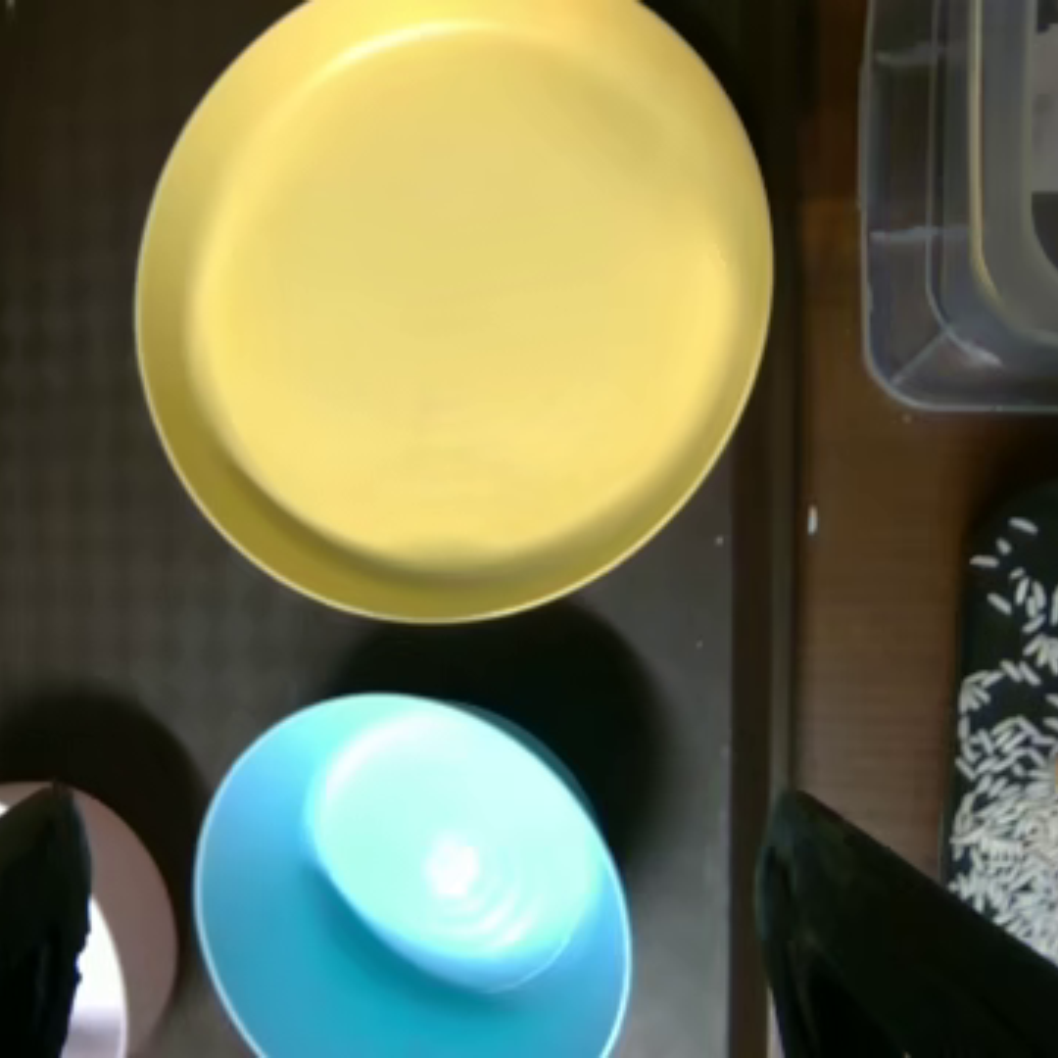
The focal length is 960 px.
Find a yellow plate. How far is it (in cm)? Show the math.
Location: (456, 254)
Edges: (139, 311), (765, 311)
Size in pixels = 765 - 139 = 626 px
Physical size ≈ 18.2 cm
Depth = focal length * physical size / size in pixels = 960 * 18.2 / 626 = 27.9 cm
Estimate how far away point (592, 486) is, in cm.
26.6
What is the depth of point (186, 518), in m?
0.313
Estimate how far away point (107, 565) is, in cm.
32.4
